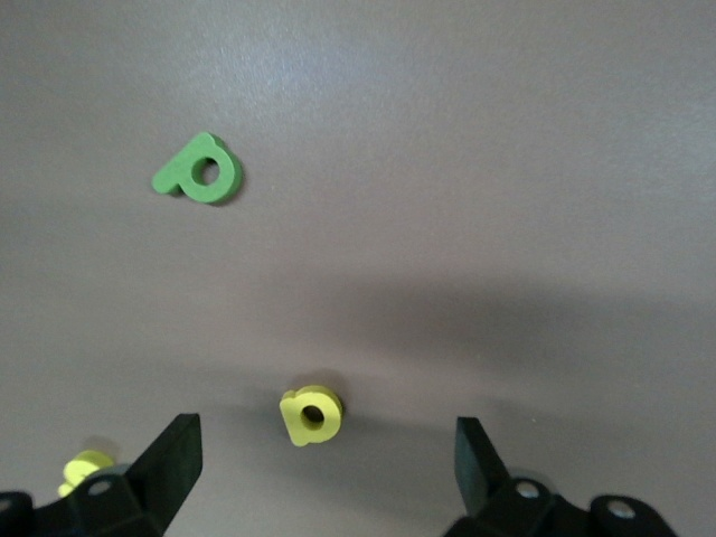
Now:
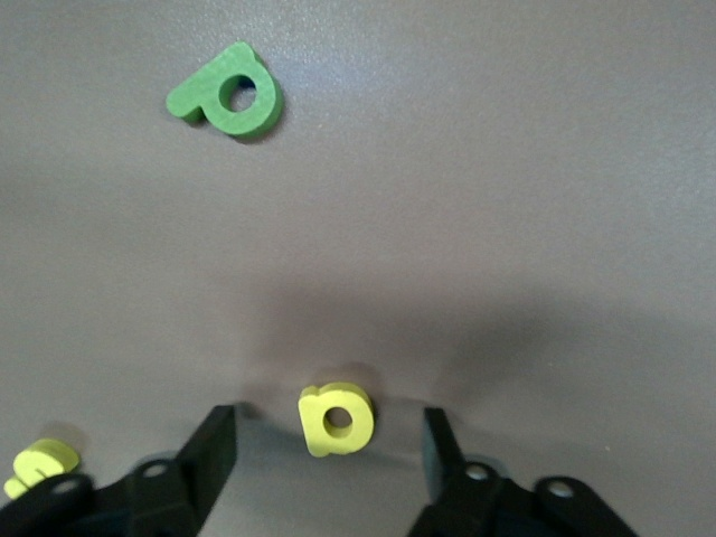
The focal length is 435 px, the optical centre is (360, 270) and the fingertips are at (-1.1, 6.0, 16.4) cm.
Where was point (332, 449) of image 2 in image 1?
[311, 439]
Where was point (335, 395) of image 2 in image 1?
[307, 396]
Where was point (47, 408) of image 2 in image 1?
[85, 427]
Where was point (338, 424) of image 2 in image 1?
[314, 418]
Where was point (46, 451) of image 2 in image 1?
[88, 459]
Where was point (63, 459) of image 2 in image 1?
[100, 464]
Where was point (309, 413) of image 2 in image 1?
[288, 412]
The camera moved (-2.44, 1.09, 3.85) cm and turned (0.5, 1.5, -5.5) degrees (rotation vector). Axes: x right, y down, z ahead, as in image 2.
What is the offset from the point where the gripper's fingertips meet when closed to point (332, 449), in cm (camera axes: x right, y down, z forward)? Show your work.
Match in image 1: (311, 439)
Lens distortion: small
With the camera's turn undone = (311, 439) rotated by (-0.5, -1.5, 5.5) degrees = (283, 438)
Shift in x = 283 - 332 = -49 px
Pixels from centre = 283 - 360 = -77 px
Depth = (focal length * move right - pixels from centre * move ahead) / shift = (435 * (-2.44) - (-77) * 3.85) / (-49) = (-1061.4 - (-296.45)) / (-49) = -764.95 / (-49) = 15.6 cm
Right of the camera = (x - centre x) * depth / focal length = (332 - 360) * 15.6 / 435 = -1.0 cm
Down from the camera = (y - centre y) * depth / focal length = (449 - 270) * 15.6 / 435 = 6.4 cm
From the fingertips = (right, down, depth) - fingertips = (-1.0, 6.4, 15.6) - (-1.1, 6.0, 16.4) = (0.1, 0.4, -0.8) cm
Would closing now pinch that exact spot? yes
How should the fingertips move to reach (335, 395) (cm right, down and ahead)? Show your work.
Match in image 1: (307, 396)
Lens distortion: small
With the camera's turn undone = (307, 396) rotated by (-0.5, -1.5, 5.5) degrees = (283, 394)
Shift in x = 283 - 335 = -52 px
Pixels from centre = 283 - 360 = -77 px
Depth = (focal length * move right - pixels from centre * move ahead) / shift = (435 * (-2.44) - (-77) * 3.85) / (-52) = (-1061.4 - (-296.45)) / (-52) = -764.95 / (-52) = 14.7 cm
Right of the camera = (x - centre x) * depth / focal length = (335 - 360) * 14.7 / 435 = -0.8 cm
Down from the camera = (y - centre y) * depth / focal length = (395 - 270) * 14.7 / 435 = 4.2 cm
From the fingertips = (right, down, depth) - fingertips = (-0.8, 4.2, 14.7) - (-1.1, 6.0, 16.4) = (0.3, -1.8, -1.7) cm
Would closing now pinch that exact spot? no
